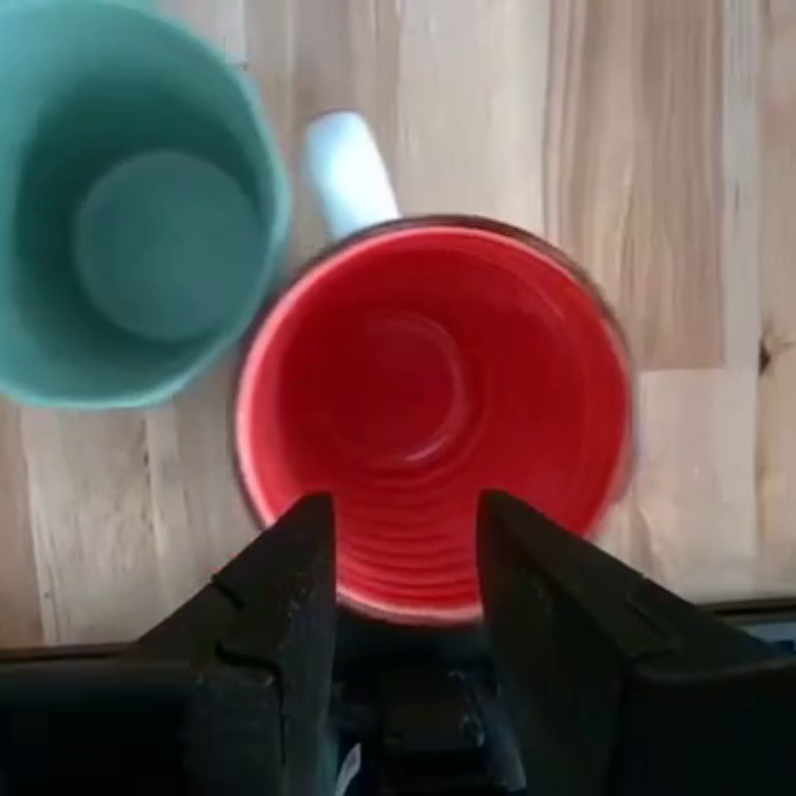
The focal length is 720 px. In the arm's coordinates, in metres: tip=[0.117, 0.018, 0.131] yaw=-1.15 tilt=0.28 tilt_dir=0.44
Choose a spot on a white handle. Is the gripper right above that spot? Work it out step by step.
White handle: pixel (348, 175)
Going straight down, the gripper lands at: (378, 420)
Offset right in the picture ~ -0.011 m
Offset up in the picture ~ 0.083 m
Picture right, in the arm's axes = (cos(yaw), sin(yaw)) = (cos(-1.15), sin(-1.15)) = (0.408, -0.913)
Picture up, in the arm's axes = (-sin(yaw), cos(yaw)) = (0.913, 0.408)
Move = offset right * picture right + offset up * picture up = -0.011 * (0.408, -0.913) + 0.083 * (0.913, 0.408) = (0.071, 0.044) m
Target = tip + move = (0.117, 0.018) + (0.071, 0.044) = (0.188, 0.062) m
Distance to move = sqrt(0.071**2 + 0.044**2) = 0.084 m
Lined up (within 0.02 m)? 0.084 >= 0.02, so no
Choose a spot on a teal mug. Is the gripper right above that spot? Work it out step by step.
Teal mug: pixel (78, 180)
Going straight down, the gripper lands at: (378, 420)
Offset right in the picture ~ -0.097 m
Offset up in the picture ~ 0.079 m
Picture right, in the arm's axes = (cos(yaw), sin(yaw)) = (cos(-1.15), sin(-1.15)) = (0.408, -0.913)
Picture up, in the arm's axes = (-sin(yaw), cos(yaw)) = (0.913, 0.408)
Move = offset right * picture right + offset up * picture up = -0.097 * (0.408, -0.913) + 0.079 * (0.913, 0.408) = (0.033, 0.121) m
Target = tip + move = (0.117, 0.018) + (0.033, 0.121) = (0.150, 0.139) m
Distance to move = sqrt(0.033**2 + 0.121**2) = 0.125 m
Lined up (within 0.02 m)? 0.125 >= 0.02, so no
